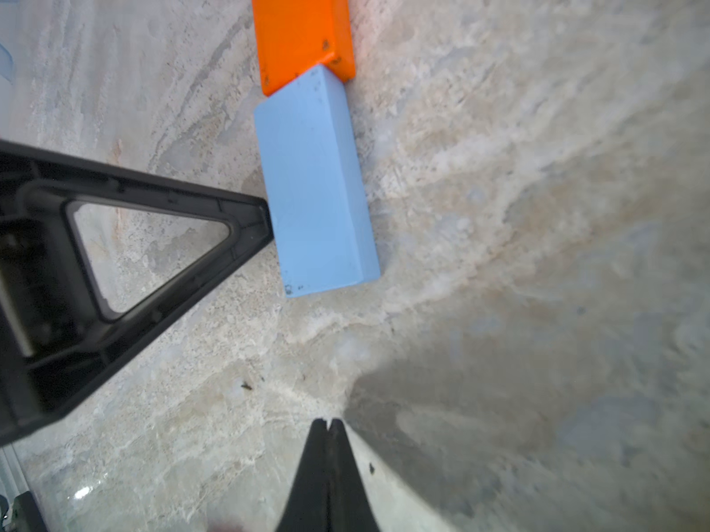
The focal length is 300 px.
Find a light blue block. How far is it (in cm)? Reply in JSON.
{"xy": [303, 126], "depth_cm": 8.9}
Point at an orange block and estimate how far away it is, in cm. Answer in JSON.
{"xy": [303, 37], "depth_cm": 8.8}
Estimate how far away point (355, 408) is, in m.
0.102
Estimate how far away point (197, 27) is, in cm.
13.2
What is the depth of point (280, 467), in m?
0.120
